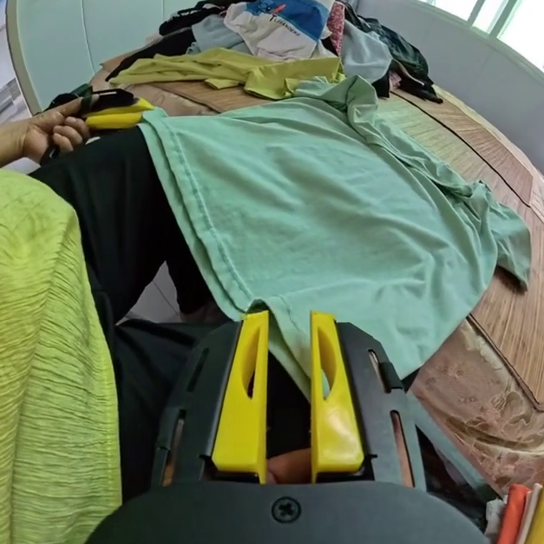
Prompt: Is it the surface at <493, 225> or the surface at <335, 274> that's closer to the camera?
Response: The surface at <335, 274>

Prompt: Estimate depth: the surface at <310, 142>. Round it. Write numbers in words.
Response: Fifty-nine centimetres

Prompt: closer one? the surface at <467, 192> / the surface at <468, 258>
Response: The surface at <468, 258>

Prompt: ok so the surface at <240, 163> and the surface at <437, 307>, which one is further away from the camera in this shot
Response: The surface at <240, 163>

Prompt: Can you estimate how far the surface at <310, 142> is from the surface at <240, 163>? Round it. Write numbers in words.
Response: Twenty-two centimetres

